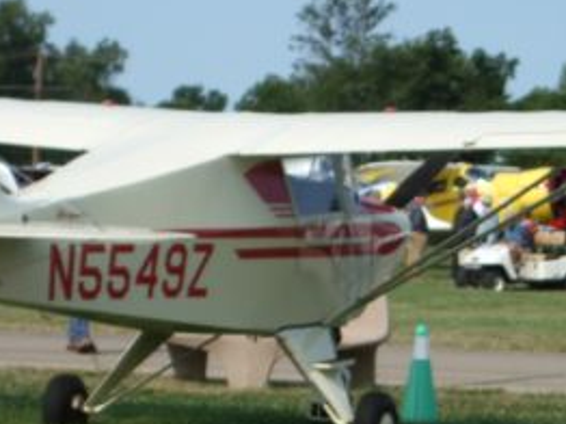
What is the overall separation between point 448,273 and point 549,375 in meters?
23.0

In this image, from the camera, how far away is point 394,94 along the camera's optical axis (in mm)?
74565

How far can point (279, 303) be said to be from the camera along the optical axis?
16.6 meters

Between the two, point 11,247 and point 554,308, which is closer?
point 11,247

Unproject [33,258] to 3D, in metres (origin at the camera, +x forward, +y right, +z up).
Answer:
(14.37, -1.73, -0.32)

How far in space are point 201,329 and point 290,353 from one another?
3.47 ft

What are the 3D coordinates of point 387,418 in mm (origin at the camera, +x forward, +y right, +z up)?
(16210, 817, -1609)

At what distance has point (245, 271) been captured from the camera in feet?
53.2

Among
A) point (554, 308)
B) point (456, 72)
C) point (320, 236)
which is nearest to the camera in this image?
point (320, 236)

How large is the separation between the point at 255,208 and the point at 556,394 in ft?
19.4

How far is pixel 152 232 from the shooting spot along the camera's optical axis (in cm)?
1511

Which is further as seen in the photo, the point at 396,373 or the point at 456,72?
the point at 456,72

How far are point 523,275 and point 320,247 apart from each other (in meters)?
25.5

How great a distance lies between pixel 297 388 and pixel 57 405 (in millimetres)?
4701

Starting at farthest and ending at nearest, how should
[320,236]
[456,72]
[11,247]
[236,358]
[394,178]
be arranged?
[456,72]
[394,178]
[236,358]
[320,236]
[11,247]

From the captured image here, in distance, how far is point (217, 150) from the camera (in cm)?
1608

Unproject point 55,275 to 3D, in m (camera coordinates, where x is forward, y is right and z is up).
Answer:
(14.51, -1.59, -0.44)

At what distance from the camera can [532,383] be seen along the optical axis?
22588 millimetres

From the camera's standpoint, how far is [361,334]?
2099 centimetres

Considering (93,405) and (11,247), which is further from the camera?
(93,405)

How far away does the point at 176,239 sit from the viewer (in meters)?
15.2

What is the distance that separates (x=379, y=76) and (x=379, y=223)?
5850 centimetres

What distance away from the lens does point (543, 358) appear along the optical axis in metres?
26.2
